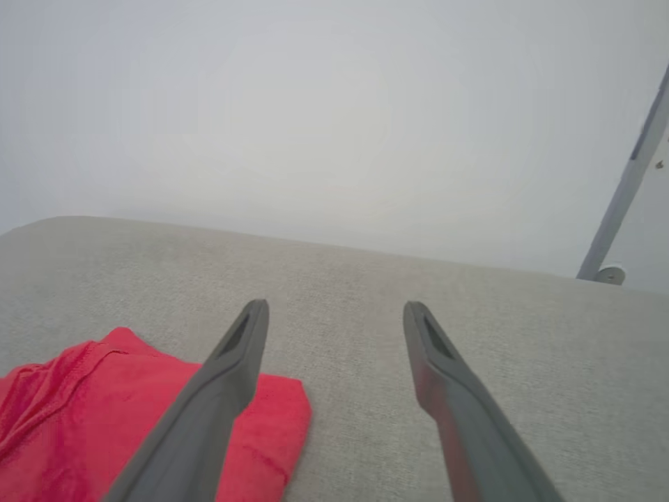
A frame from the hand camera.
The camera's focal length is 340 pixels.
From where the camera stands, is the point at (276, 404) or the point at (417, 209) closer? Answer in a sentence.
Of the point at (276, 404) and the point at (417, 209), the shallower in depth is the point at (276, 404).
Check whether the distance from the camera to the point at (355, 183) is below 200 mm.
No
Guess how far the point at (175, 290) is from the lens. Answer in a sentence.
The camera is separated from the point at (175, 290) by 396 mm.
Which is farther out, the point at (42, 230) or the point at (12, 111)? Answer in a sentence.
From the camera's viewpoint, the farther of the point at (42, 230) and the point at (12, 111) is the point at (12, 111).
